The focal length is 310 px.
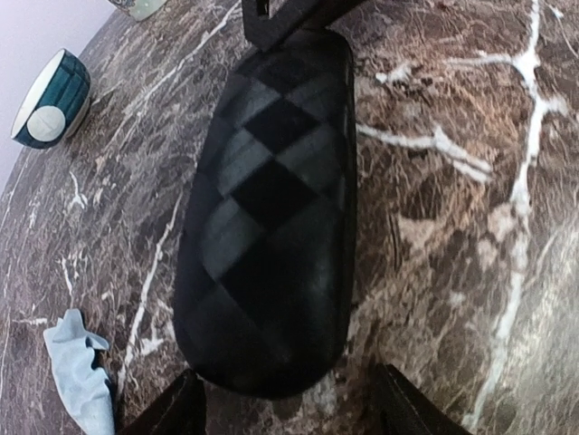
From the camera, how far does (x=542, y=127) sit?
9.6cm

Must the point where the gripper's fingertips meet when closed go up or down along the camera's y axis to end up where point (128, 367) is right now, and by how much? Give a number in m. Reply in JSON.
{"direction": "down", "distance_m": 0.033}

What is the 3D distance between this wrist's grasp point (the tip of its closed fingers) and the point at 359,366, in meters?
0.03

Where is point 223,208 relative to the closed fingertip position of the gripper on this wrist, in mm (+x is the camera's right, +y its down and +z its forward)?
(-22, -57, 7)

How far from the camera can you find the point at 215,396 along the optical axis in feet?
0.41

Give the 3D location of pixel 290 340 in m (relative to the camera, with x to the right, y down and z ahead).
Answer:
(0.002, 0.033, 0.079)

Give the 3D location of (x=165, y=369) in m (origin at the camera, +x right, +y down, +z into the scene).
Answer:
(-0.061, 0.078, 0.141)

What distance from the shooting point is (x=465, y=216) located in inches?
4.07

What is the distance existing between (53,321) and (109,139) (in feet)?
0.54

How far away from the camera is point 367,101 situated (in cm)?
13.6

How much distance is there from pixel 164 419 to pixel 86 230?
0.647ft

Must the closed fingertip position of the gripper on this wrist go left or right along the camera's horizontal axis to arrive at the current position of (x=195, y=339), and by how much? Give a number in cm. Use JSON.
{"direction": "left", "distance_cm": 3.0}

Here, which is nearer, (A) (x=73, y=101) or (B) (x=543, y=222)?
(B) (x=543, y=222)

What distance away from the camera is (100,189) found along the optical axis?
0.21 meters

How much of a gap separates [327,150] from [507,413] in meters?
0.11

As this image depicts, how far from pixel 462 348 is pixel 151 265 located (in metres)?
0.16

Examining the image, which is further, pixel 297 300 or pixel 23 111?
pixel 23 111

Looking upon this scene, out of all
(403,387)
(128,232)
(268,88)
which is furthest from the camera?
(128,232)

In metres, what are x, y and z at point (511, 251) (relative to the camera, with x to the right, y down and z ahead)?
(0.084, 0.012, 0.092)

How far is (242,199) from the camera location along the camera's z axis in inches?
3.84

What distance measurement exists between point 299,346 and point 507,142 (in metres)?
0.11

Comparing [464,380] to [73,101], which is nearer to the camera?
[464,380]

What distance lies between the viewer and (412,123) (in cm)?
12.3

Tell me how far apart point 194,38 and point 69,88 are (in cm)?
13.8

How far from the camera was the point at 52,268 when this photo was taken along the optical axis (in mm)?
224

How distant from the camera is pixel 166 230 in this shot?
0.17m

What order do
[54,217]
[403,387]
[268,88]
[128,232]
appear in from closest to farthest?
[403,387] → [268,88] → [128,232] → [54,217]
